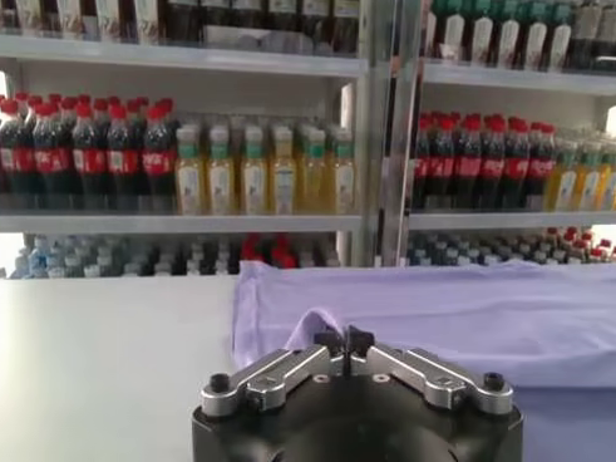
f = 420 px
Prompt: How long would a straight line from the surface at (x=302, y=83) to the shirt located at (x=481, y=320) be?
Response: 105.3 cm

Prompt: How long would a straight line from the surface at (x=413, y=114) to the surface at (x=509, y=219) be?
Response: 43.5 cm

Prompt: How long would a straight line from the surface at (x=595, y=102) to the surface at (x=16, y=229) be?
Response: 181.3 cm

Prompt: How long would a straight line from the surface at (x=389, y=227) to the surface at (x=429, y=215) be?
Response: 17.0 cm

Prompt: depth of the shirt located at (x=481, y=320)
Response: 38.7 cm

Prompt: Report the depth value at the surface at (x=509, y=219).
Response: 109.1 cm

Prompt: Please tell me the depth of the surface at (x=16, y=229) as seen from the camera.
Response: 90.6 cm

